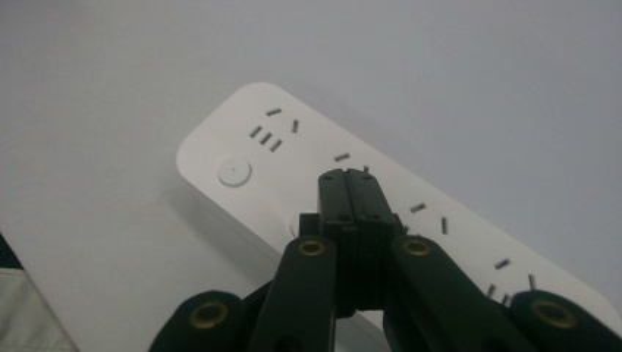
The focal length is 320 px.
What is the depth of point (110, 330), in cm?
14.6
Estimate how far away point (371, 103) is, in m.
0.21
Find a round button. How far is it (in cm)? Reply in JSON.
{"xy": [233, 169], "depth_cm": 14.7}
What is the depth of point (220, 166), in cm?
14.7
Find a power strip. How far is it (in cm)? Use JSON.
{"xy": [255, 156], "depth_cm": 15.2}
